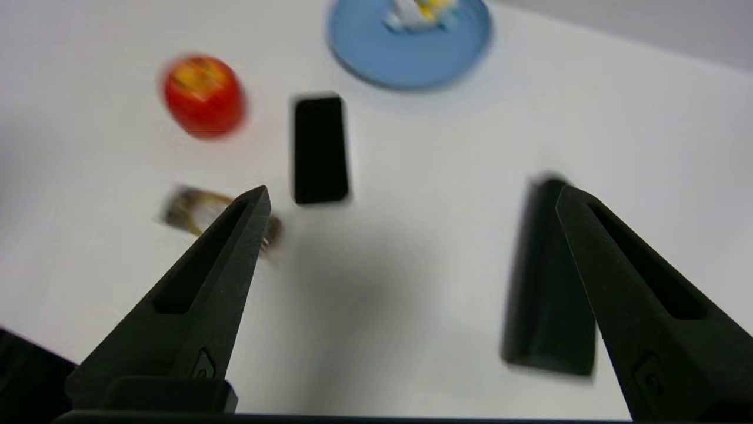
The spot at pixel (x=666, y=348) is 266 mm above the table.
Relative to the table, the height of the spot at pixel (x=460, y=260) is 0 mm.
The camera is 338 mm above the table.
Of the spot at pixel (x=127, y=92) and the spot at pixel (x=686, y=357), the spot at pixel (x=127, y=92) is lower.
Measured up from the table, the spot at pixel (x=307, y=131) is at 32 mm.
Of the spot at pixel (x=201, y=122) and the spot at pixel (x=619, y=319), the spot at pixel (x=201, y=122) is lower.
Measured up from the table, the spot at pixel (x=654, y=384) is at 260 mm.
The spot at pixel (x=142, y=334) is 267 mm above the table.
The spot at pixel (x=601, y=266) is 250 mm above the table.
